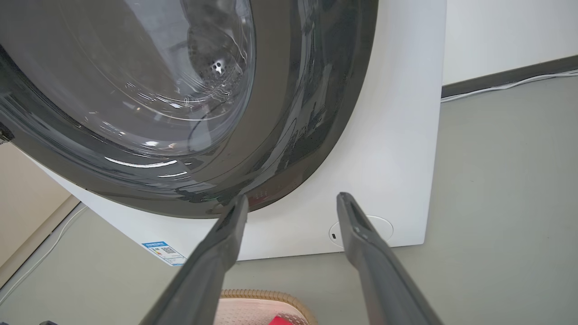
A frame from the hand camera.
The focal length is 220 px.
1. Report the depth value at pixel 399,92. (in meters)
0.207 meters
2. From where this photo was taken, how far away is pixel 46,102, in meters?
0.265 meters
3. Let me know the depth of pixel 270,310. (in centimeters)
31.8 centimeters
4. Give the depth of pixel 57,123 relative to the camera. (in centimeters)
27.7 centimeters
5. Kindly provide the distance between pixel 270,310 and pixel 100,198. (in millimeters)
353 millimeters
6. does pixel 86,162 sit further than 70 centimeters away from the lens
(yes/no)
No
